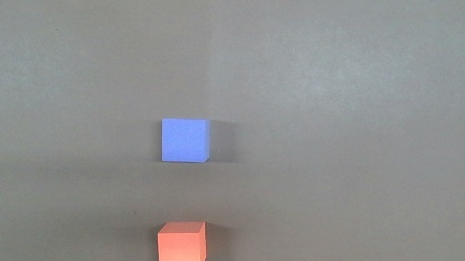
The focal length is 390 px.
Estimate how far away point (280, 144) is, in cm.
60.5
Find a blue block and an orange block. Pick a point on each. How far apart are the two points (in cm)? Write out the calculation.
Blue block: pixel (184, 137), depth ≈ 54.3 cm
Orange block: pixel (180, 239), depth ≈ 56.9 cm
Gap in the image plane ≈ 14.8 cm
Depth gap = 56.9 - 54.3 = 2.6 cm
Total distance = √(gap in the image plane² + depth gap²) = √(14.8² + 2.6²) = 15.0 cm
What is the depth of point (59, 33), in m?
0.58
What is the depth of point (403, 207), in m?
0.62
